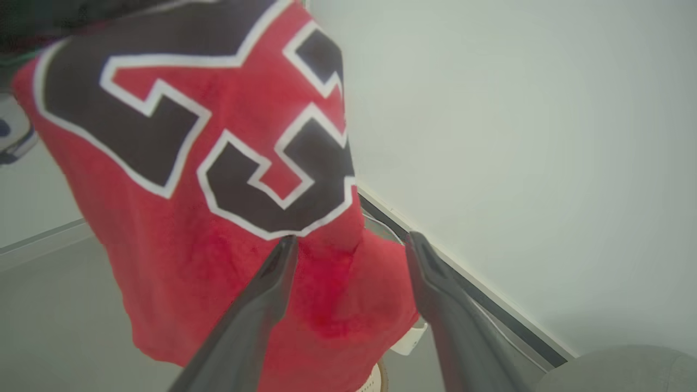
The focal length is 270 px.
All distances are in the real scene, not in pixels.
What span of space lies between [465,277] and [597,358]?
0.304m

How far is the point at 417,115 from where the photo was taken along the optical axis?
599mm

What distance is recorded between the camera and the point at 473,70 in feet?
1.587

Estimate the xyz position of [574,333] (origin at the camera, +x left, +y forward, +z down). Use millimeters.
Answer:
(-456, 515, 262)

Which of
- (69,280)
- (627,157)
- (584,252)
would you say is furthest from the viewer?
(69,280)

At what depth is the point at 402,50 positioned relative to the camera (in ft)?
1.865

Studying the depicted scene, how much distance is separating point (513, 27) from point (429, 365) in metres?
0.671

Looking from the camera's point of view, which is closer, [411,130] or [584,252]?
[584,252]

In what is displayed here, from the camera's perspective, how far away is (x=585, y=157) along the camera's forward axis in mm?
410

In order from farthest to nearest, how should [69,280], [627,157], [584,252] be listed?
1. [69,280]
2. [584,252]
3. [627,157]

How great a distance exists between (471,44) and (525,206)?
0.312m

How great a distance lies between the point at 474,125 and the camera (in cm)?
51.8

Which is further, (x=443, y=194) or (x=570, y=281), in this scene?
(x=443, y=194)

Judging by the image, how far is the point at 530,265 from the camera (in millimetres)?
535

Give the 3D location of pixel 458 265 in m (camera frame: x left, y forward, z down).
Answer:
(-0.282, 0.666, 0.161)

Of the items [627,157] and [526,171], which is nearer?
[627,157]

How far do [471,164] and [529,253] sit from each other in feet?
0.690

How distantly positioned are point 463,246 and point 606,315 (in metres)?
0.276

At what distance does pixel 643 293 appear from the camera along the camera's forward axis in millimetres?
408

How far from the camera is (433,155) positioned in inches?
23.85

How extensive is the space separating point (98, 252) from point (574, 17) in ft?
3.313

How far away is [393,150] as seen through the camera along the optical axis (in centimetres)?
68.3

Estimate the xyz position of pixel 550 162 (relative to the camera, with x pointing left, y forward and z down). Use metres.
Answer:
(-0.351, 0.448, -0.065)
